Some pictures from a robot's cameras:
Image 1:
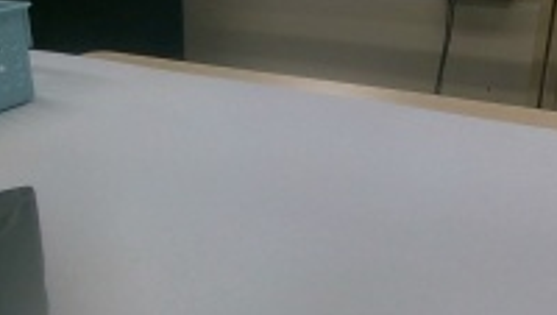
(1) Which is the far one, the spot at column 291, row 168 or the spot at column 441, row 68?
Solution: The spot at column 441, row 68 is deeper.
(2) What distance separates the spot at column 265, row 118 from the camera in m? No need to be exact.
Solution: 0.5 meters.
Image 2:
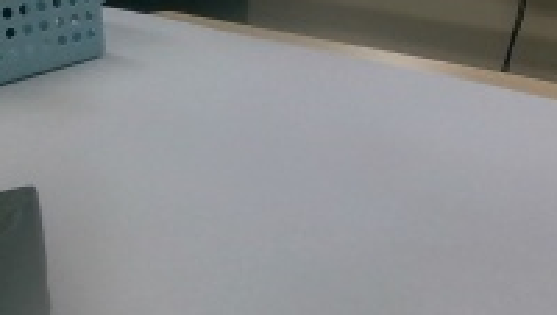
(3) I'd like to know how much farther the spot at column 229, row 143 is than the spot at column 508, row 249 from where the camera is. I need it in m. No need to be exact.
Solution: The spot at column 229, row 143 is farther by 0.1 meters.
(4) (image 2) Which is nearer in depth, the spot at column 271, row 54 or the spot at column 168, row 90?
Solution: The spot at column 168, row 90 is nearer the lens.
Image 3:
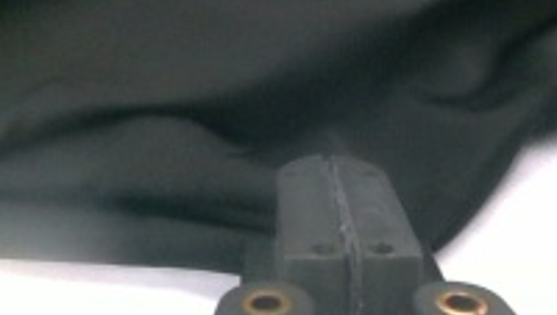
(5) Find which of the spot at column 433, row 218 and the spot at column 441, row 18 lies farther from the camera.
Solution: That's the spot at column 441, row 18.
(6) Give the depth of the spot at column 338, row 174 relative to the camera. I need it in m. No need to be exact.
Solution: Around 0.1 meters.
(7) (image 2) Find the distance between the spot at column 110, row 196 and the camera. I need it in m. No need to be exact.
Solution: About 0.3 meters from the camera.
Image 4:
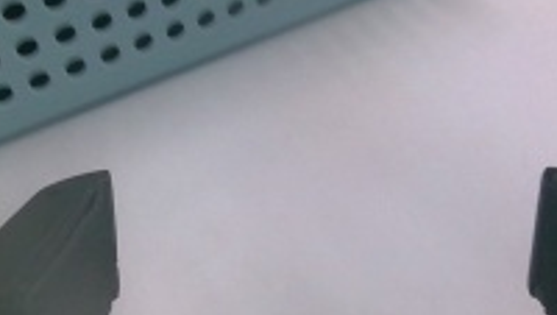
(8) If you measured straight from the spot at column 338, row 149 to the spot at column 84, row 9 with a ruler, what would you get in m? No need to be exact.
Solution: About 0.1 meters, straight-line.
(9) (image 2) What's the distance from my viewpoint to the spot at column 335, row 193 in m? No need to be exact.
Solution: It's about 0.3 meters away.
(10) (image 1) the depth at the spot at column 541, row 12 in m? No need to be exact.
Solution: About 1.4 meters.
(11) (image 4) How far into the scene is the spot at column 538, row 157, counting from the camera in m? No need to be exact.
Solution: 0.2 meters from the camera.
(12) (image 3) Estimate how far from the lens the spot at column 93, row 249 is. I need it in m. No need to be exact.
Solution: The spot at column 93, row 249 sits about 0.1 meters away.
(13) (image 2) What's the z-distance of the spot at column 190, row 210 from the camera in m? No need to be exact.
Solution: 0.3 meters, roughly.
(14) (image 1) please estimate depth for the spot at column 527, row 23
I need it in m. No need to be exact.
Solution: Around 1.4 meters.
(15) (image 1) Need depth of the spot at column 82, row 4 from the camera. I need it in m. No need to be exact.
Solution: I'd say 1.2 meters.
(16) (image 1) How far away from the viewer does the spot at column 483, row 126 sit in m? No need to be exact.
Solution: That's 0.4 meters.
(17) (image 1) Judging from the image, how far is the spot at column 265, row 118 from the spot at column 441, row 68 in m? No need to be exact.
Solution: Approximately 1.2 meters.
